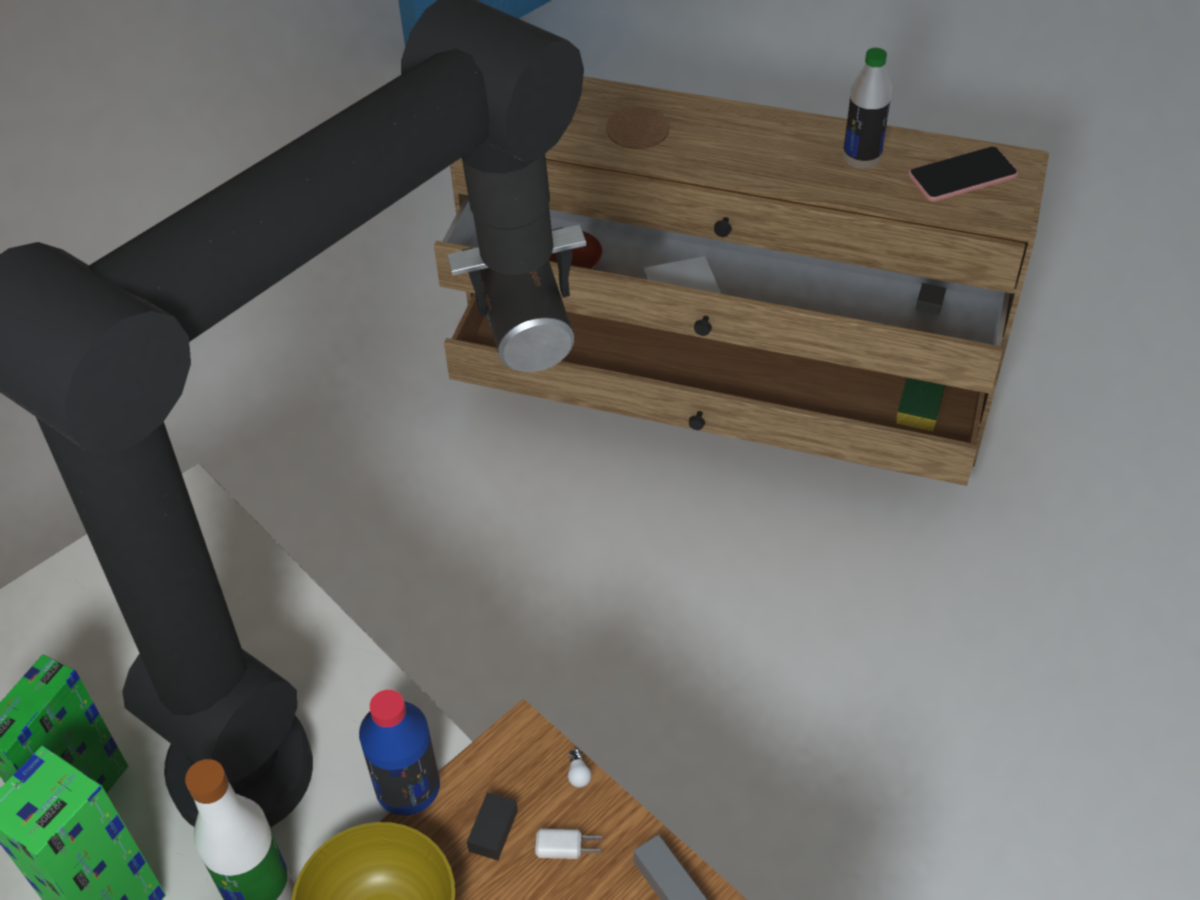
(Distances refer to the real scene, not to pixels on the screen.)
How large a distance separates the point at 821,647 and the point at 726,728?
0.209 meters

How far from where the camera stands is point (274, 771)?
1.403m

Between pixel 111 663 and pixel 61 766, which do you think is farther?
pixel 111 663

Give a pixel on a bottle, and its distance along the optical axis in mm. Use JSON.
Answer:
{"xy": [399, 754], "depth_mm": 1327}

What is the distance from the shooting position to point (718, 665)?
2337 millimetres

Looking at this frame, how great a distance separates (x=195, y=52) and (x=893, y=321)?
1.840 meters

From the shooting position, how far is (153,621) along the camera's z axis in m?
1.173

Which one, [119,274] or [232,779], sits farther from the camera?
[232,779]

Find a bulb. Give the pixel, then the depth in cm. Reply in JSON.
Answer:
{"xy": [578, 769], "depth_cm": 141.1}

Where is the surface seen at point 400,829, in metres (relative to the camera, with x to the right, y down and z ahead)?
(-0.177, 0.336, 1.340)

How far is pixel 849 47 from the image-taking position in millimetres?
3340

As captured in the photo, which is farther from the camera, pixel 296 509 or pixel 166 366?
pixel 296 509

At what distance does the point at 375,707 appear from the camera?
131.1 cm

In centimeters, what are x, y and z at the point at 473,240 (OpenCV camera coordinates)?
(-20.9, -34.6, 249.8)

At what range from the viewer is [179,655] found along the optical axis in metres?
1.211

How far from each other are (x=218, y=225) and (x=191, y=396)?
175.0cm

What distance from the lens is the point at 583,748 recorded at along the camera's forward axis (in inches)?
88.60

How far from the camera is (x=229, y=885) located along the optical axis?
4.164 ft

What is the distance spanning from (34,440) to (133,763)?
53.80 inches
